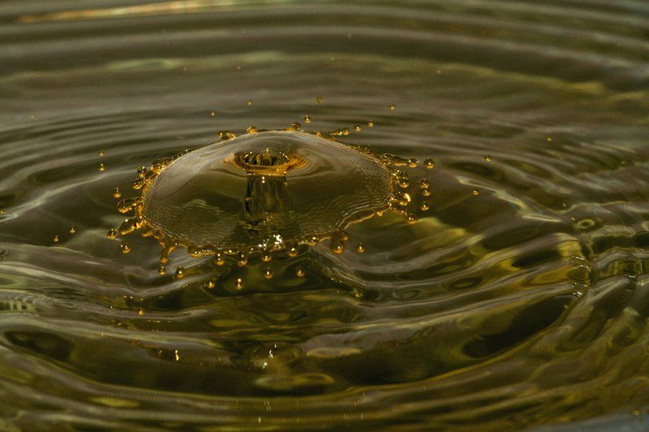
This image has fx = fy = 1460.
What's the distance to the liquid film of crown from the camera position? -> 16.3 centimeters
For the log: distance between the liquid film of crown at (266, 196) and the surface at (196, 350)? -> 2.4 centimeters
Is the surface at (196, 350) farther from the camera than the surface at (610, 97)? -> no
